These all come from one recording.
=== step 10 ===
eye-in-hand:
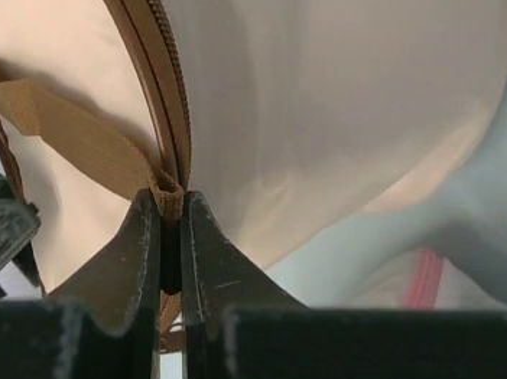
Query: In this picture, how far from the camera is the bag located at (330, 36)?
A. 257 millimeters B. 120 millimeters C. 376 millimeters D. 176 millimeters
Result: D
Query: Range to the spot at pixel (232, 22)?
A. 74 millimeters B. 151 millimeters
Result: B
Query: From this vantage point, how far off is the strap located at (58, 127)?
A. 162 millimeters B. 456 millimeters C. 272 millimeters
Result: A
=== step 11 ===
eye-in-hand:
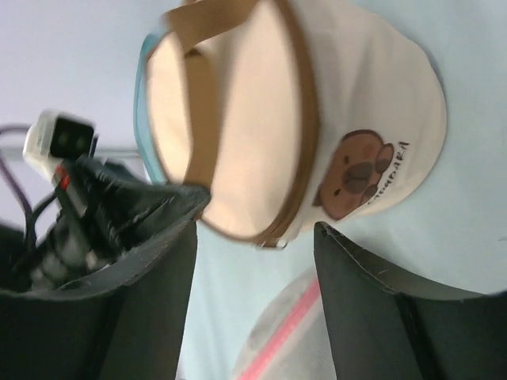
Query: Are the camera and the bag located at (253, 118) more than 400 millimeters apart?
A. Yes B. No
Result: B
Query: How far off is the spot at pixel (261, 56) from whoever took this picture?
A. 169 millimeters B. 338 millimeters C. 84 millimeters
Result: A
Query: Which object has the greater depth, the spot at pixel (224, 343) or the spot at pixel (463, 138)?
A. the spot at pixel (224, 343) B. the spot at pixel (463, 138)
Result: A
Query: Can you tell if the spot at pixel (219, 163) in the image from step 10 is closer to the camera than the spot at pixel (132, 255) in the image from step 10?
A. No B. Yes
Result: A
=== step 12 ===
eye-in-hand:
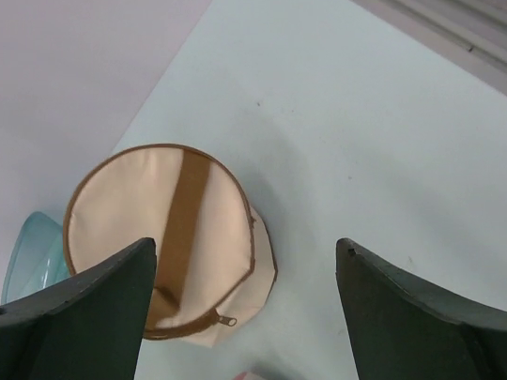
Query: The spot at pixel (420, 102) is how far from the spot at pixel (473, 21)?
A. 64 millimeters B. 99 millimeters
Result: B
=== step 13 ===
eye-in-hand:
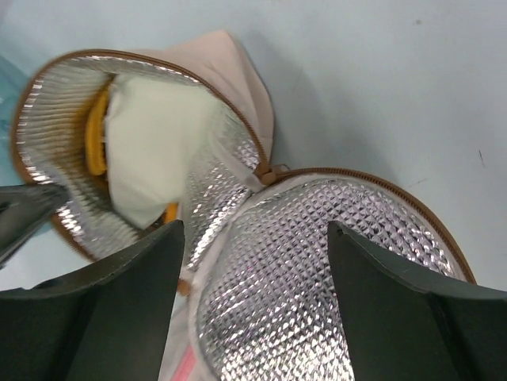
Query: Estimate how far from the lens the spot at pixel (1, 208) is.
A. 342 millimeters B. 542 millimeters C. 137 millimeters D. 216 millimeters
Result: D
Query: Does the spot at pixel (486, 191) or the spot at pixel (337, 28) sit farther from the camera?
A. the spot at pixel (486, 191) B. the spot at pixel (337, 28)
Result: B
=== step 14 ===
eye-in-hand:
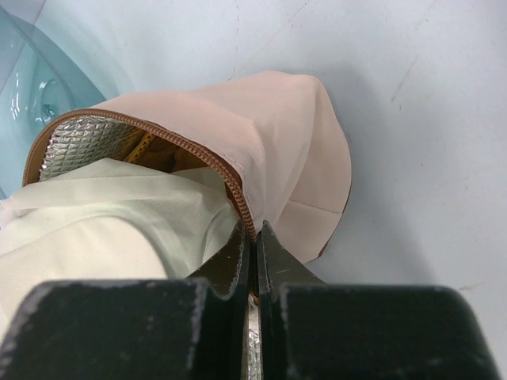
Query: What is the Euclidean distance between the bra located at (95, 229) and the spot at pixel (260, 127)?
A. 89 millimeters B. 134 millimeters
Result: A
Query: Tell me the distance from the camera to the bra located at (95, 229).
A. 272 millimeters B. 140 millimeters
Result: B
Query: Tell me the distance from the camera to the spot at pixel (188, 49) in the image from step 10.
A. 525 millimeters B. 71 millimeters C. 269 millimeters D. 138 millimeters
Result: D
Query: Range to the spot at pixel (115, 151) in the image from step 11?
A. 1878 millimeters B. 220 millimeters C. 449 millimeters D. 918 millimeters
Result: D
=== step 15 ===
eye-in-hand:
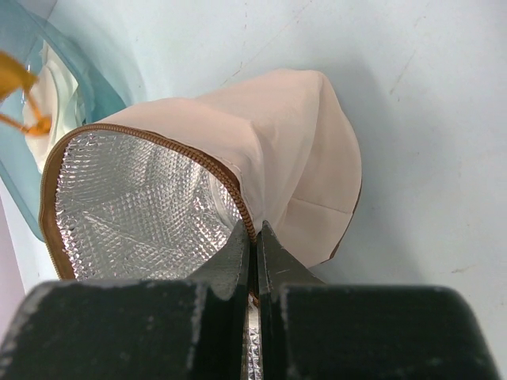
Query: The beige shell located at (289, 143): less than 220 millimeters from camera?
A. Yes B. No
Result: A
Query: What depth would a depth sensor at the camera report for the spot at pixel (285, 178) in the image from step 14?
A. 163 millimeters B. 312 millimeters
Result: A
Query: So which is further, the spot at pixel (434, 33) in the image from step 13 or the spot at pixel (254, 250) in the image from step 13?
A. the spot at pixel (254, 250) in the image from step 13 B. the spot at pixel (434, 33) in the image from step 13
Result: B
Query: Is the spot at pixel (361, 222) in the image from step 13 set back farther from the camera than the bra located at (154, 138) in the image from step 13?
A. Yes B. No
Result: B
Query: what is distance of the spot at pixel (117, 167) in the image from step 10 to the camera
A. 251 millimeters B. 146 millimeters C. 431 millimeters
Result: B
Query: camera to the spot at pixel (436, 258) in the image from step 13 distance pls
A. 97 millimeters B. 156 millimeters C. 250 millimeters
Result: B
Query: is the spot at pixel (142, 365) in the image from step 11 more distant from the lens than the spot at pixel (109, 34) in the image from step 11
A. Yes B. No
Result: B
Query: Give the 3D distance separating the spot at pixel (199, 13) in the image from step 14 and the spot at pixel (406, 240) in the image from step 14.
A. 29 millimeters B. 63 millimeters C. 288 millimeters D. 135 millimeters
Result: C
